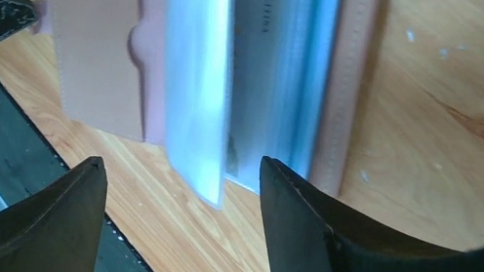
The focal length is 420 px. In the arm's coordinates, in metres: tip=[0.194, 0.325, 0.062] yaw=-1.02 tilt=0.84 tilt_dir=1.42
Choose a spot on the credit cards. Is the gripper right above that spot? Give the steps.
Credit cards: at (275, 59)
Going straight down, the gripper lands at: (202, 146)
Gap right in the image ≈ 0.020 m
Gap up in the image ≈ 0.035 m
Image right, in the arm's axes = (cos(yaw), sin(yaw)) = (cos(-1.02), sin(-1.02)) = (0.523, -0.852)
Image up, in the arm's axes = (-sin(yaw), cos(yaw)) = (0.852, 0.523)
Move = gap right × image right + gap up × image up = 0.020 × (0.523, -0.852) + 0.035 × (0.852, 0.523) = (0.040, 0.001) m
New position = tip + move = (0.194, 0.325) + (0.040, 0.001) = (0.234, 0.326) m
Distance to move = √(0.040² + 0.001²) = 0.040 m
Lined up (within 0.02 m)? 0.040 ≥ 0.02, so no
